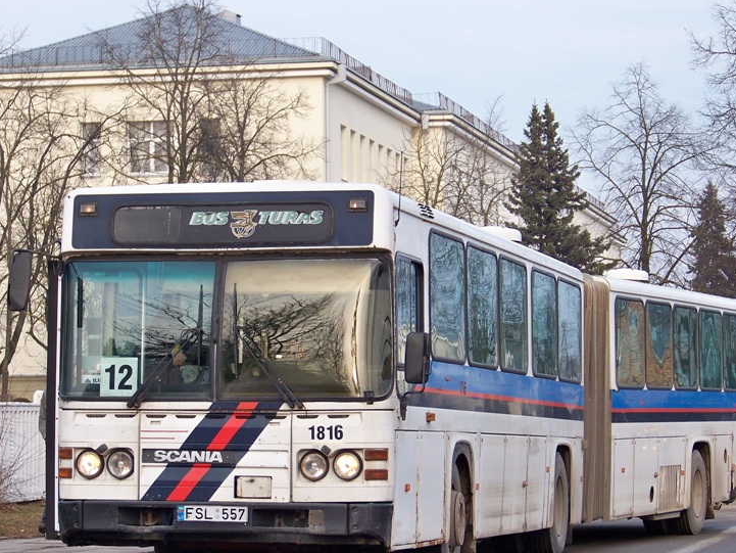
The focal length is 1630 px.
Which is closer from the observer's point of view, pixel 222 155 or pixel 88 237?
pixel 88 237

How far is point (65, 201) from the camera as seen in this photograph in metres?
12.9

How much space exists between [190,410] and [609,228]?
1720 inches

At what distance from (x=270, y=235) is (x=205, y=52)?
30173 millimetres

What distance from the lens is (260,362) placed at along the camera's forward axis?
40.0 ft

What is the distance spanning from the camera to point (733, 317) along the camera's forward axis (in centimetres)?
2477

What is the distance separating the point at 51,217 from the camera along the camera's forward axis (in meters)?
42.8

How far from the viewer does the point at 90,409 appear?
12.4 meters

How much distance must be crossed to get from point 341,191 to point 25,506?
1282 centimetres

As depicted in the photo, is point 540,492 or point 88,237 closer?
point 88,237

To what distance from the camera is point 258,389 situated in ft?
39.9

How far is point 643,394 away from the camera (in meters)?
20.9

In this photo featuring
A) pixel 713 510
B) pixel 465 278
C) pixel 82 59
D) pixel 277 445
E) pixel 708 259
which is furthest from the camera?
pixel 82 59

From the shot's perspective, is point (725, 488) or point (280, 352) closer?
point (280, 352)

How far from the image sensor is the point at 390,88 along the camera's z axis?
70107 millimetres

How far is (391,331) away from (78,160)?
33211 mm

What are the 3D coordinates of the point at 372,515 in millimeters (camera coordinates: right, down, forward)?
(30, 1753, 11922)

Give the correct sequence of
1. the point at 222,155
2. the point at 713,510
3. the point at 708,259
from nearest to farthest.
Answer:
the point at 713,510 → the point at 222,155 → the point at 708,259

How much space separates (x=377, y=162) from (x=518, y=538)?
5202 centimetres

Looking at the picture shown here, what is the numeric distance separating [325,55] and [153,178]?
612 inches

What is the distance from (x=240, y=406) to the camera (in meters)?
12.1

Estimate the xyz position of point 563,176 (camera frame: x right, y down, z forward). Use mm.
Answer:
(7820, -3992, 64932)

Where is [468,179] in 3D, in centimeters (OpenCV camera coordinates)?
(315, -305, 5119)
